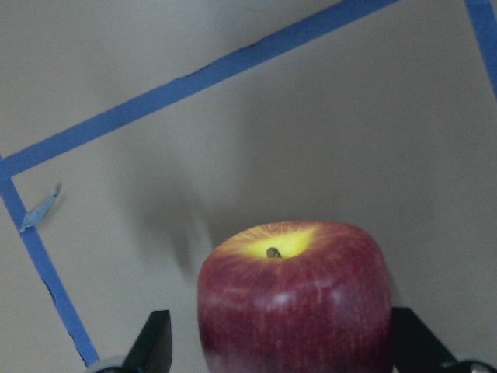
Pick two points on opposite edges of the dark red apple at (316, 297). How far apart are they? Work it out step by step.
Actual span ≈ 7.3 cm
Endpoints: (198, 297), (390, 297)
Span in the image = 390 - 198 = 192 px
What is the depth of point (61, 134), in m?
0.174
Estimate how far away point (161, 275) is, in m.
0.180
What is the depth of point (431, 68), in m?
0.156
